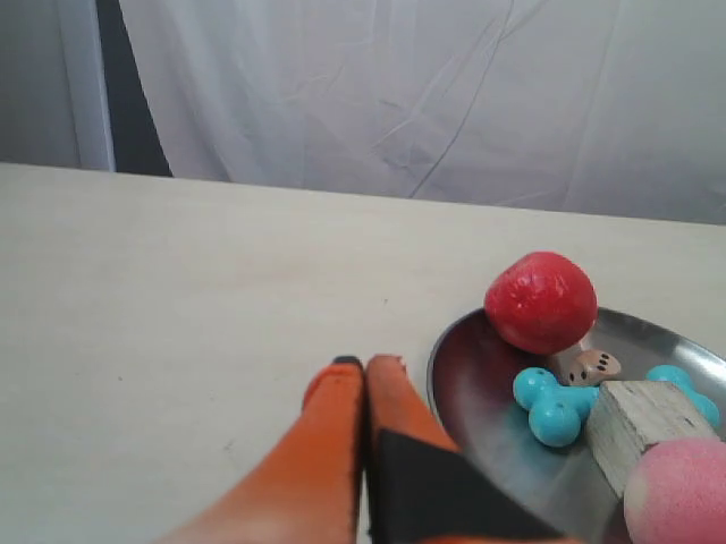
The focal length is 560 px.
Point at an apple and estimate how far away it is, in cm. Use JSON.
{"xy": [540, 305], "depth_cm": 41.2}
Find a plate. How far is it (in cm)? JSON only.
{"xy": [560, 484], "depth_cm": 34.3}
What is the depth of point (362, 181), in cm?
84.2
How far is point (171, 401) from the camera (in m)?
0.370
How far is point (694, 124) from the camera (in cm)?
80.3
